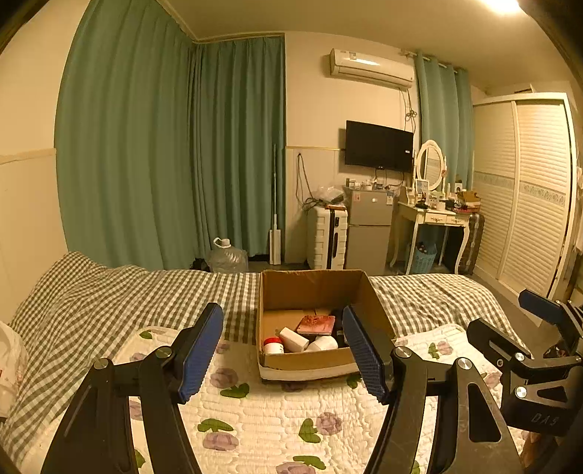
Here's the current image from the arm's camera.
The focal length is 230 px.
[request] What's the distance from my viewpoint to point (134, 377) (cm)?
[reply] About 5.8 centimeters from the camera.
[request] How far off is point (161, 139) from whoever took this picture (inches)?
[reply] 54.5 inches or so.
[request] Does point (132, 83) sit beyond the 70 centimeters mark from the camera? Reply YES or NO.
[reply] YES
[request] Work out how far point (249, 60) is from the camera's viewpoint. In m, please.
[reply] Maybe 1.768 meters.
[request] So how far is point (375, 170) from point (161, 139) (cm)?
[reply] Best guess: 191.5 centimeters.
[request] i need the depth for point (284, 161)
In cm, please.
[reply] 209.4 centimeters or so.
